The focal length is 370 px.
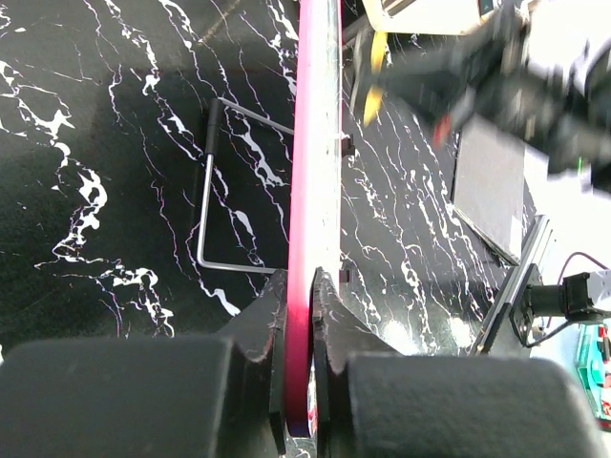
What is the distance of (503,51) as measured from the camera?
290 mm

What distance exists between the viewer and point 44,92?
0.827 feet

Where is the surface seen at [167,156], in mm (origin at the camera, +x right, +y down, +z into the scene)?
(-114, -62, 303)

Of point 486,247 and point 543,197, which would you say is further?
point 543,197

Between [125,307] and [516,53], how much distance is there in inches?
13.84

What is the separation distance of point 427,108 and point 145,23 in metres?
0.256

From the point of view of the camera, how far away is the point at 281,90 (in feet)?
1.308

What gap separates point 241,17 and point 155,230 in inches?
9.53

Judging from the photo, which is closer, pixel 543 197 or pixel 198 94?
pixel 198 94

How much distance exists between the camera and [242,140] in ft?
1.167

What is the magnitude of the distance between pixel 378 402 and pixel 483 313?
0.676 meters

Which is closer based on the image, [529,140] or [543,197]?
[529,140]

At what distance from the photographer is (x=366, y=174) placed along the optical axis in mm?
474

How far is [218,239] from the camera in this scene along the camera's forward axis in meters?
0.321

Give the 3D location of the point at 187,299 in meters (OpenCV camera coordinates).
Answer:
(-0.095, 0.053, 0.296)

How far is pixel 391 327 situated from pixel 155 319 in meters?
0.290

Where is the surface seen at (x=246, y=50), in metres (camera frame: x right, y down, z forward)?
(-0.061, -0.186, 0.376)

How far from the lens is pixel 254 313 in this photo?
0.104 meters

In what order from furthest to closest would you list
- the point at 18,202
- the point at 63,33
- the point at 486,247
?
the point at 486,247
the point at 63,33
the point at 18,202

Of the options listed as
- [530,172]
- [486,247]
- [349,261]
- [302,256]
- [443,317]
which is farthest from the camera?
[530,172]

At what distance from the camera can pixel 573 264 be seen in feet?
3.229

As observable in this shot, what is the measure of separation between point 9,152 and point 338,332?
0.832 ft

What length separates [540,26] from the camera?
0.924 feet
